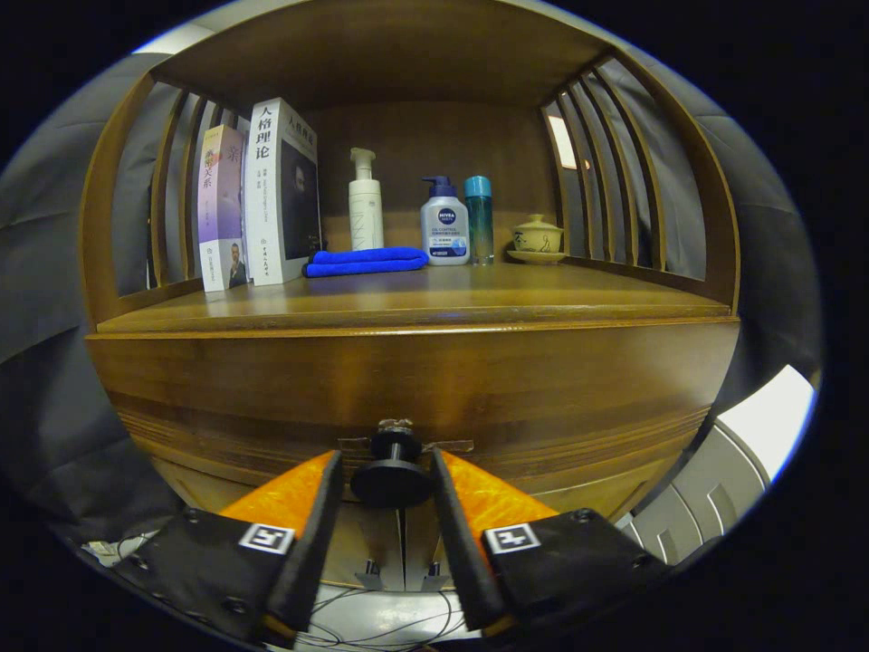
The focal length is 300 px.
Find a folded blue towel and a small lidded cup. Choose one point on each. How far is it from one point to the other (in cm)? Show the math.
Folded blue towel: pixel (366, 261), depth ~ 31.0 cm
Small lidded cup: pixel (538, 237), depth ~ 34.7 cm
Difference in the image plane ~ 23.4 cm
Depth difference = 34.7 - 31.0 = 3.7 cm
Distance = sqrt(difference in the image plane**2 + depth difference**2) = sqrt(23.4**2 + 3.7**2) = 23.7 cm
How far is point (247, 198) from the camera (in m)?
0.250
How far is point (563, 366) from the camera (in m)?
0.135
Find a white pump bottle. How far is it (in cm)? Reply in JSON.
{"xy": [365, 204], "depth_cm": 33.8}
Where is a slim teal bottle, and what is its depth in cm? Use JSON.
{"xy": [479, 220], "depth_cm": 34.7}
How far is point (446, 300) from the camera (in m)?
0.157
